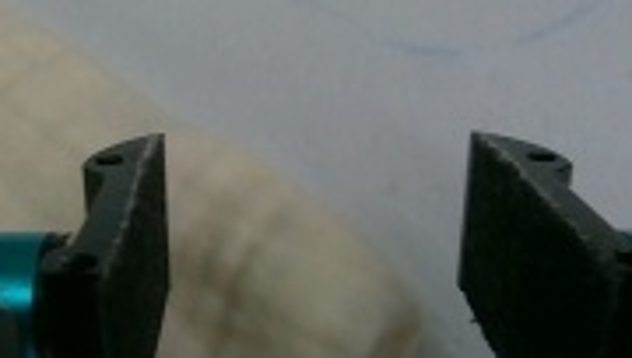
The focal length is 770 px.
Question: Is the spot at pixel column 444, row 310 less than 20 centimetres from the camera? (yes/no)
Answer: yes

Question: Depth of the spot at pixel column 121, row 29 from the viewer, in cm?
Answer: 14.0

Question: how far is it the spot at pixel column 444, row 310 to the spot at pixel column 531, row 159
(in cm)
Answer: 3.4

